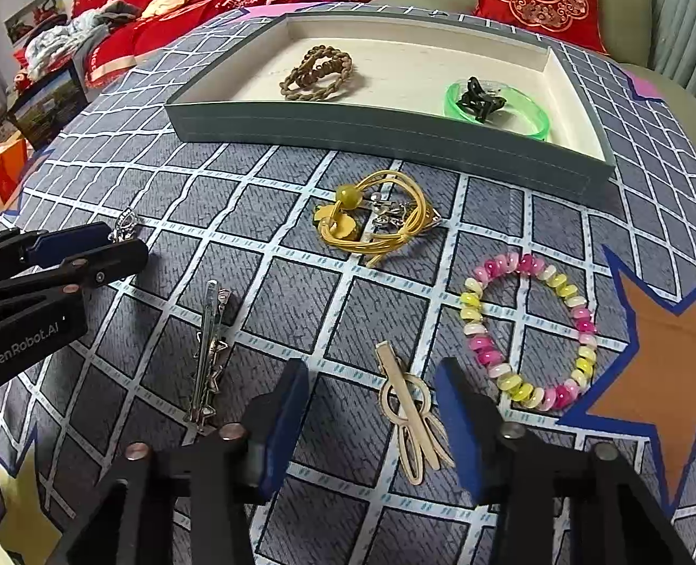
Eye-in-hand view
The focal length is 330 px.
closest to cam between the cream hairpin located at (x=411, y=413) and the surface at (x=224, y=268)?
The cream hairpin located at (x=411, y=413)
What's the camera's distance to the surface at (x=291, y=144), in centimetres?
19.4 centimetres
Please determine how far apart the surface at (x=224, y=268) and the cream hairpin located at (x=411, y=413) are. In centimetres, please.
10.7 centimetres
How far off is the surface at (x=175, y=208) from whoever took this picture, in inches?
6.9 inches
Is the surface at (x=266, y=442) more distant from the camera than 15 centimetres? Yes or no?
No
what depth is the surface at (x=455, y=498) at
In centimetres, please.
9.9 centimetres
